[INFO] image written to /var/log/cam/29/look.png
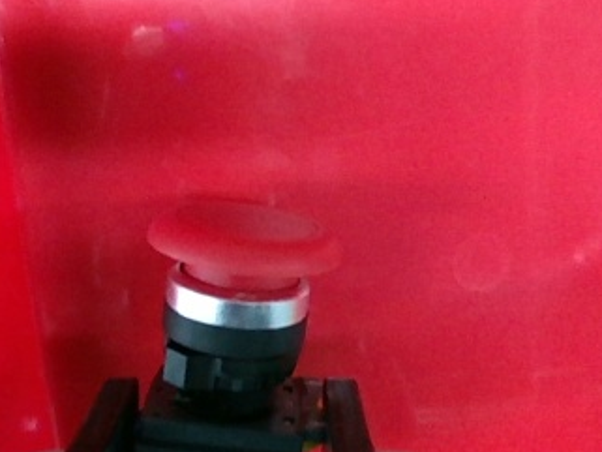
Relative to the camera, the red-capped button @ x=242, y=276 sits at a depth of 14 centimetres.
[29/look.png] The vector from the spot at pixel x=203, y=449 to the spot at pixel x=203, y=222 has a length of 4 centimetres.
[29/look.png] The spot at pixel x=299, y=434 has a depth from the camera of 14 centimetres.
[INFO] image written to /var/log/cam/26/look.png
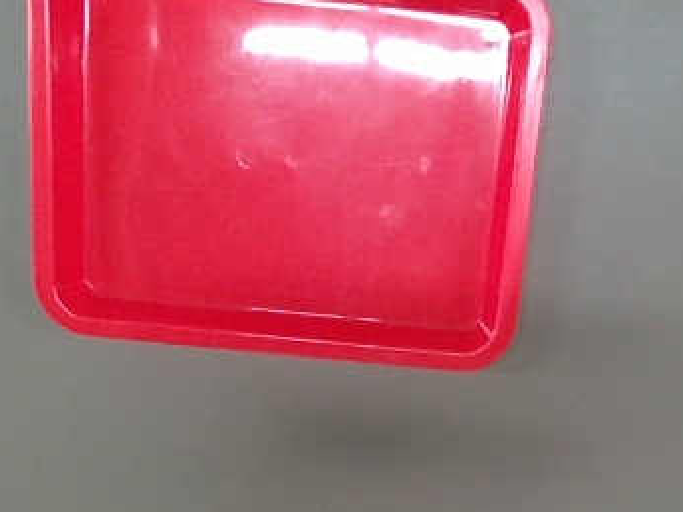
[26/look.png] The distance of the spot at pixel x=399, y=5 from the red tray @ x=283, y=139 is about 12 centimetres.
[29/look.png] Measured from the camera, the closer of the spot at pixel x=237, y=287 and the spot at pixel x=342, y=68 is the spot at pixel x=237, y=287.
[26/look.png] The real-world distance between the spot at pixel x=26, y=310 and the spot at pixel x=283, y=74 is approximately 25 centimetres.
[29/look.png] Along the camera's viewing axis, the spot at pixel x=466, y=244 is 19 centimetres out.
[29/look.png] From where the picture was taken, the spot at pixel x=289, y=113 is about 17 centimetres away.
